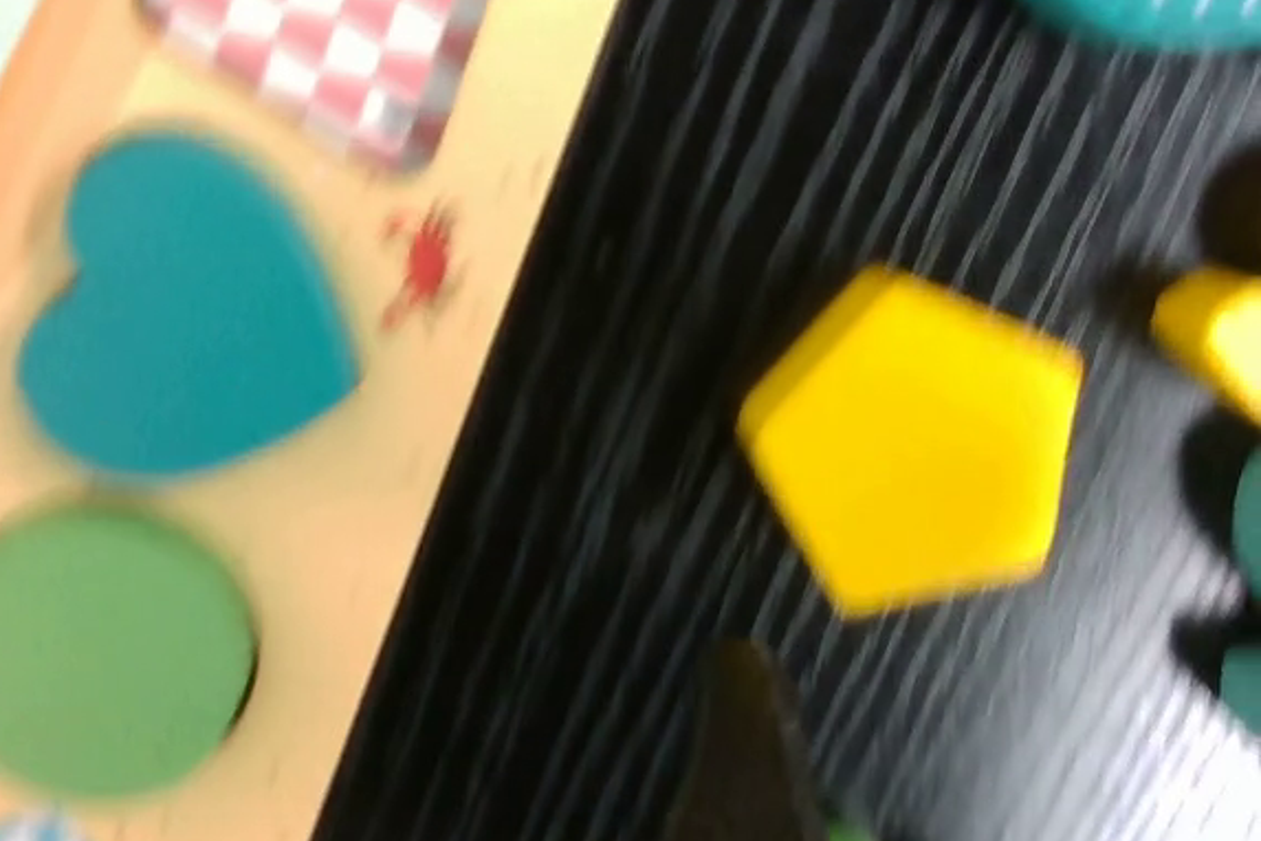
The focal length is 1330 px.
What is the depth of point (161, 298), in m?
0.143
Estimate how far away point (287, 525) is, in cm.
15.4
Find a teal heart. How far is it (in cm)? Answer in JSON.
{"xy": [181, 311], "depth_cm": 14.3}
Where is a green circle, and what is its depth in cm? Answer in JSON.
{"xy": [89, 643], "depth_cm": 15.3}
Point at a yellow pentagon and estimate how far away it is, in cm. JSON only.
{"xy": [923, 441], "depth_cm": 14.2}
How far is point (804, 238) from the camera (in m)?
0.154
